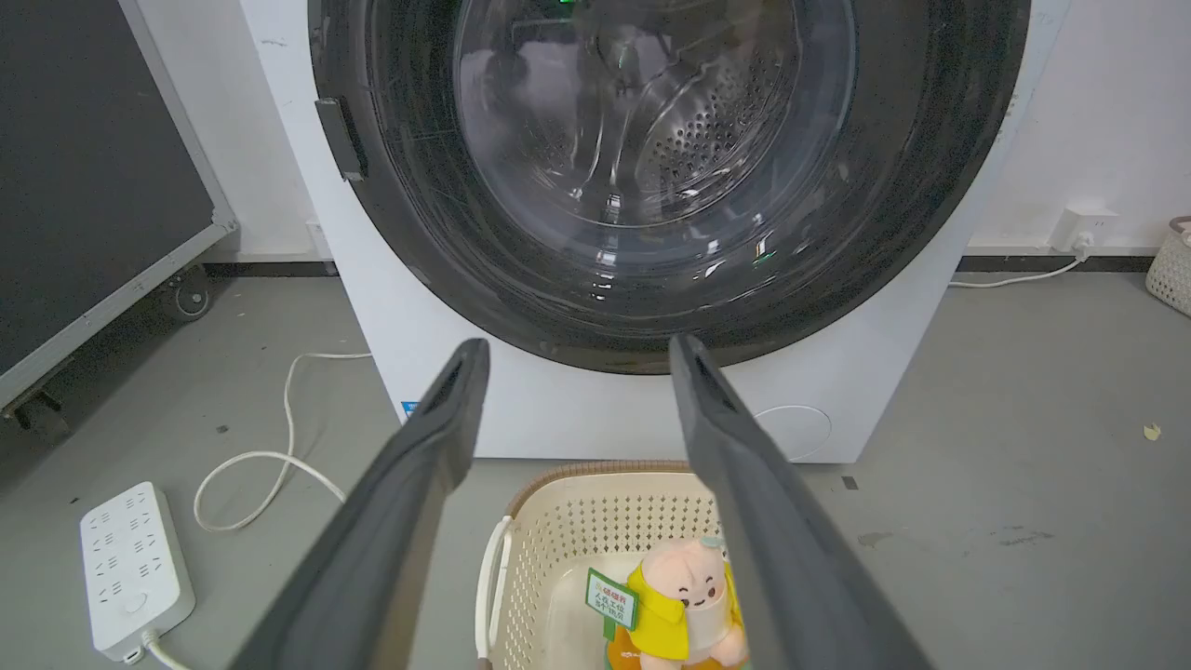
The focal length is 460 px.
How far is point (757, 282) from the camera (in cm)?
40.2
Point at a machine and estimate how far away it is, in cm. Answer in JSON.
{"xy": [577, 346], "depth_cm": 44.5}
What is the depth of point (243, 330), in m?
0.965
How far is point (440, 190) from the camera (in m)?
0.380
